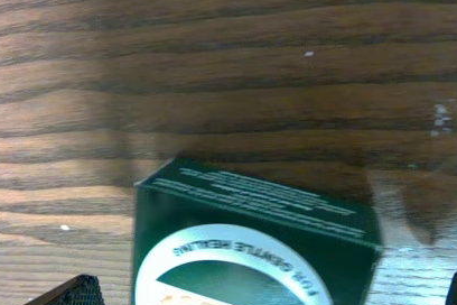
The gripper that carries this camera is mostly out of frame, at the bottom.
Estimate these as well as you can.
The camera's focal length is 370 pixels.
Need to align with the dark green Zam-Buk box at (x=257, y=250): what's my horizontal and vertical correction?
Left 0.1 centimetres; up 1.3 centimetres.

